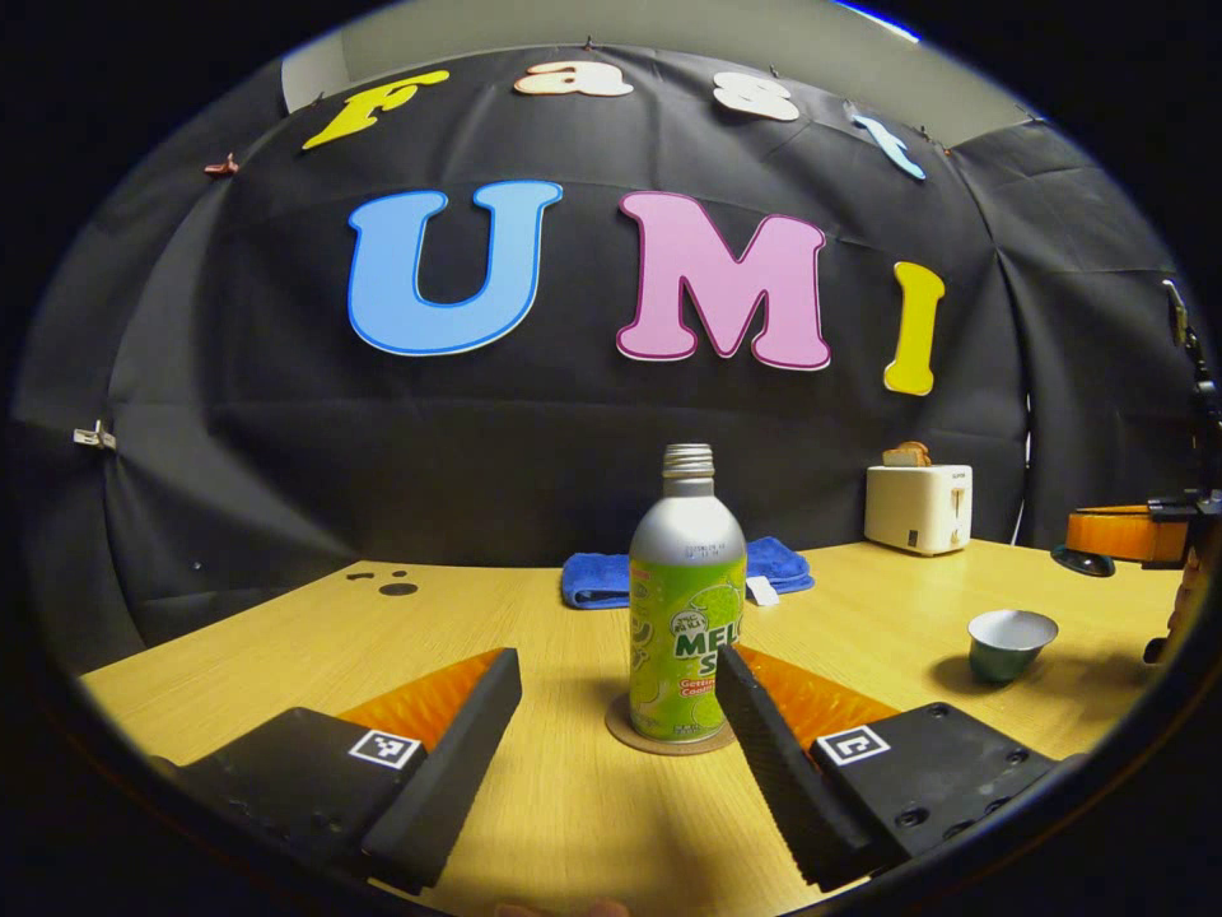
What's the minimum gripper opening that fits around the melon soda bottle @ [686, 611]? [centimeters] Around 4.9 centimeters, I'd say.
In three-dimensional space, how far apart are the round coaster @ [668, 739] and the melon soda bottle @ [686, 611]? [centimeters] approx 8.9 centimeters
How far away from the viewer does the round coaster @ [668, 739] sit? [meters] Roughly 0.165 meters.
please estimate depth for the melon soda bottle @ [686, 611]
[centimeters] 15.9 centimeters from the camera.
